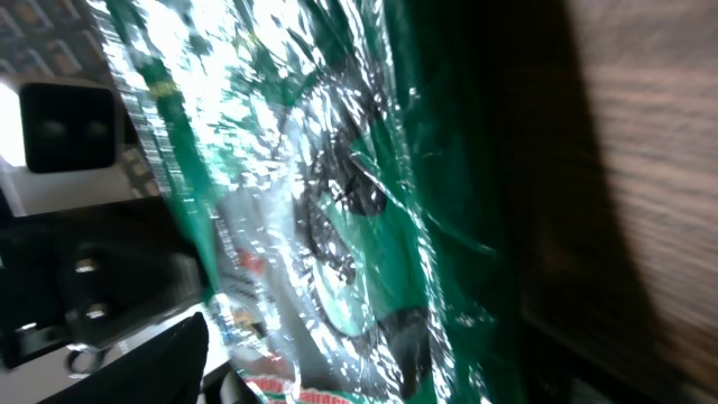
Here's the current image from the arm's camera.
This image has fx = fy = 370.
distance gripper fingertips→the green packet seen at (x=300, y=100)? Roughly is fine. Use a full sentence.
Measured from the fingertips, the green packet seen at (x=300, y=100) is 6 cm away.
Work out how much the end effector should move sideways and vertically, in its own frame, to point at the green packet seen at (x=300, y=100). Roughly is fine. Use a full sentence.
Aligning the claw with the green packet seen at (x=300, y=100) in the end effector's frame takes 1 cm to the left and 6 cm up.
